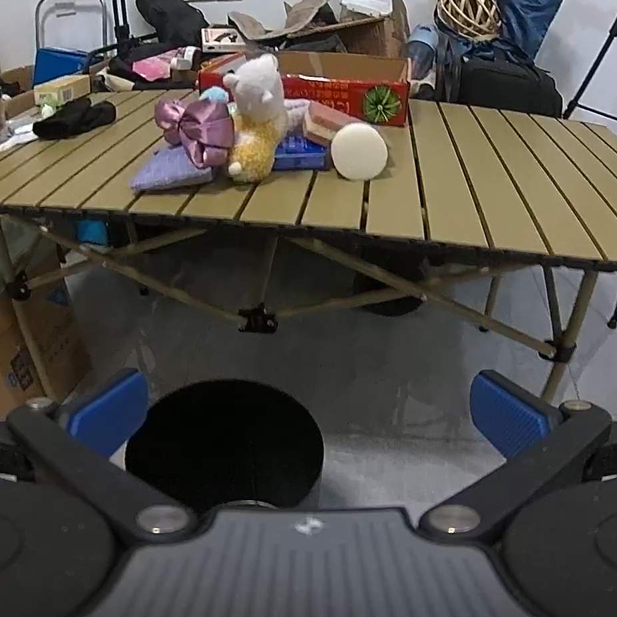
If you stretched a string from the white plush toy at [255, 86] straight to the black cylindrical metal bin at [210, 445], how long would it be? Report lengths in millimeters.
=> 454
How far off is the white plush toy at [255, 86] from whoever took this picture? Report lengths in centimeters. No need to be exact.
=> 47
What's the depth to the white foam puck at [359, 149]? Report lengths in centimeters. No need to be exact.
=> 53
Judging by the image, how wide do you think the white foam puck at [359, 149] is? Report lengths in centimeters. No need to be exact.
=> 6
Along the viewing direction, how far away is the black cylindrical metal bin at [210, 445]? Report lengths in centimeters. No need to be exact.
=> 62
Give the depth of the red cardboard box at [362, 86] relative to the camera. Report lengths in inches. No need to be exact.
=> 28
